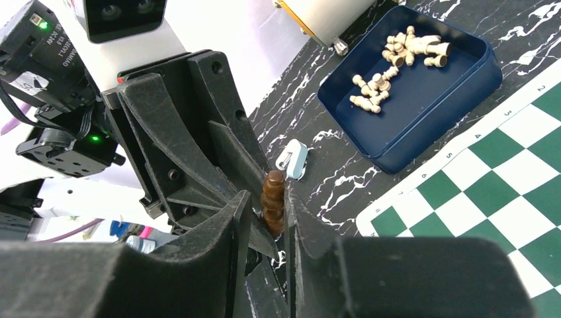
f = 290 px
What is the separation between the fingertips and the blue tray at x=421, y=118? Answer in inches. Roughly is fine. about 10 in
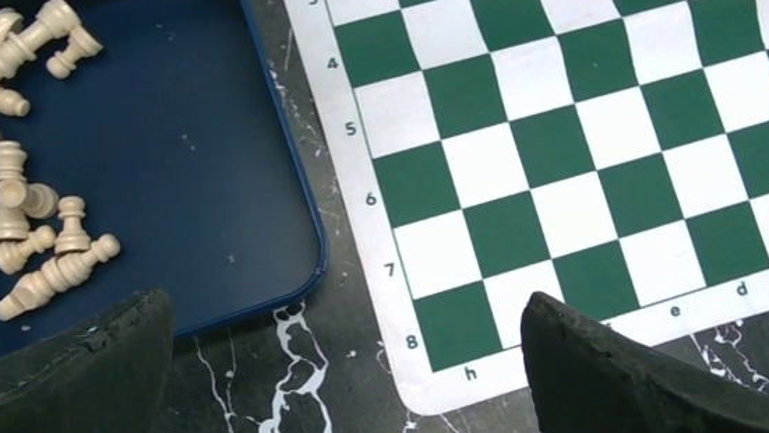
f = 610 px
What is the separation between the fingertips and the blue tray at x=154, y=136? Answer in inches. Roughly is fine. about 8 in
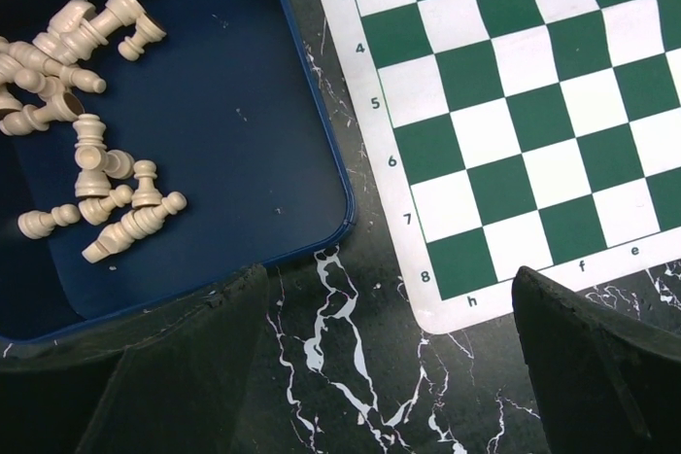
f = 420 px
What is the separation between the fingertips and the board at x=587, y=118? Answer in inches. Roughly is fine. about 8 in
